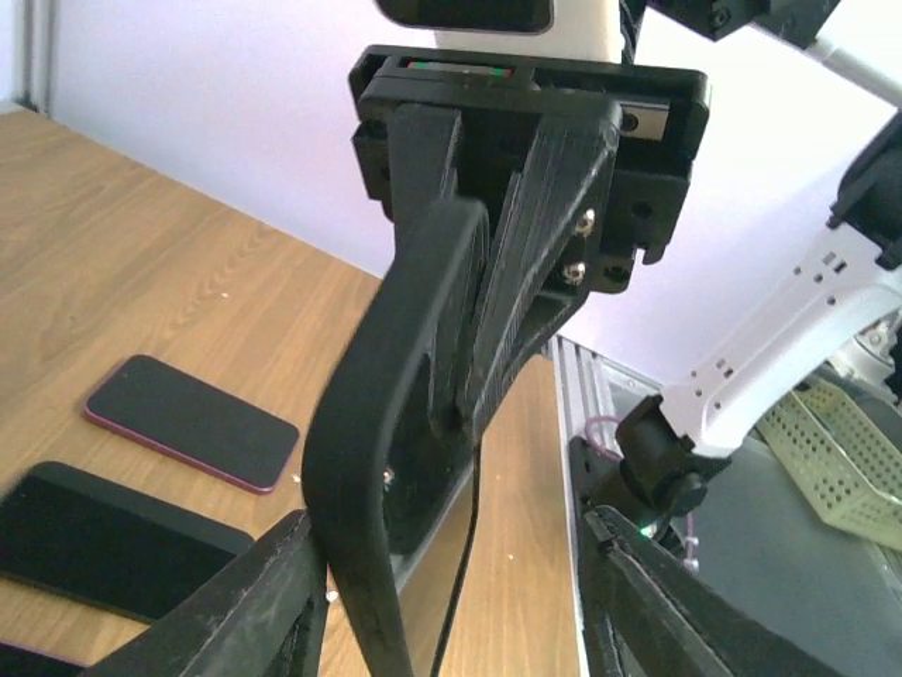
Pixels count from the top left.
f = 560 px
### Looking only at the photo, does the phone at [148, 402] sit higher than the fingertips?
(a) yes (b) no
a

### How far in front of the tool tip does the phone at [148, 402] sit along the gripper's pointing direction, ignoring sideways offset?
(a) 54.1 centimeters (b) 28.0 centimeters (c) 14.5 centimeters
b

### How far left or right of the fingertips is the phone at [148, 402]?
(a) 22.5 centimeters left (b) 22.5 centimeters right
a

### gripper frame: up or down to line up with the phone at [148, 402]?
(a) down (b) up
a

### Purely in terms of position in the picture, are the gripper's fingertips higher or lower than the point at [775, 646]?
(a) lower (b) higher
b

